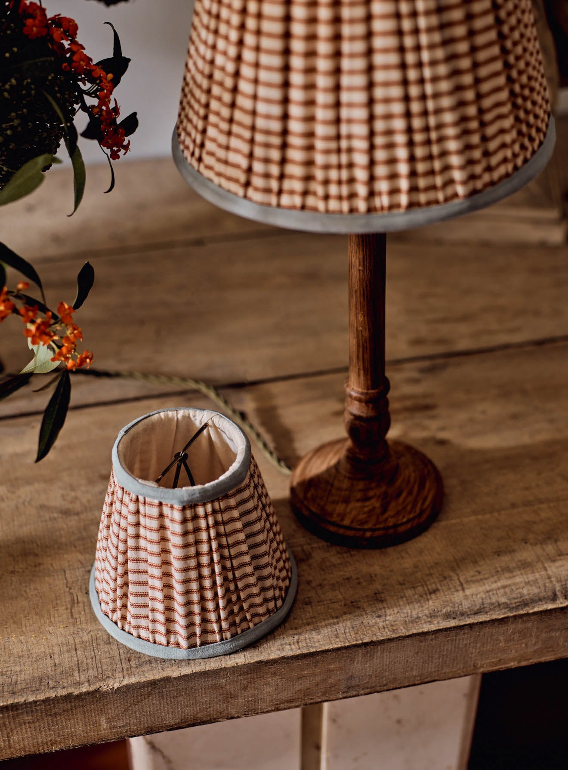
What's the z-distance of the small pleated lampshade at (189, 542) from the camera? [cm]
79.7
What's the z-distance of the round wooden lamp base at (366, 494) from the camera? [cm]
95.4
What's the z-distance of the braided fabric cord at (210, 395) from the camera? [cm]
110.5
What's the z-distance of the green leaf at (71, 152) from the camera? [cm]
78.8
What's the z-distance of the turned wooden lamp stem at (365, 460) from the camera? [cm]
95.4
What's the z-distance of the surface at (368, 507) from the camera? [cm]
94.7
